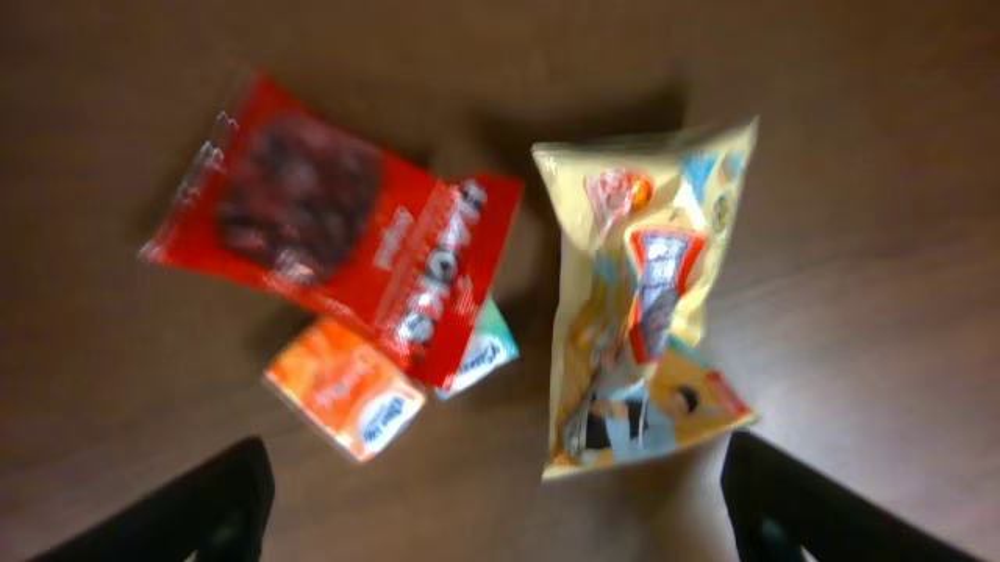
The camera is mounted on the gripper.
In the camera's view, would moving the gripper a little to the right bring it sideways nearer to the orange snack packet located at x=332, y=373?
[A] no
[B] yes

[A] no

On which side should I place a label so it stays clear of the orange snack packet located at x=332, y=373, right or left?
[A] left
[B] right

[B] right

